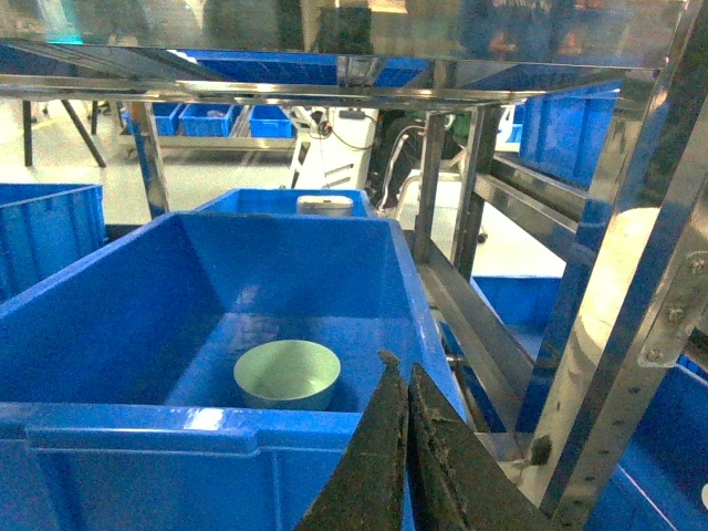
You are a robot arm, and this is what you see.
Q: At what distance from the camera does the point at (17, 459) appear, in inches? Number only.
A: 10.0
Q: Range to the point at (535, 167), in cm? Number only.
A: 98.3
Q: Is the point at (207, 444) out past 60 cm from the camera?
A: no
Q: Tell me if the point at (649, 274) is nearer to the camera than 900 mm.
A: yes
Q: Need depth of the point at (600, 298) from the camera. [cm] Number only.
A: 38.5
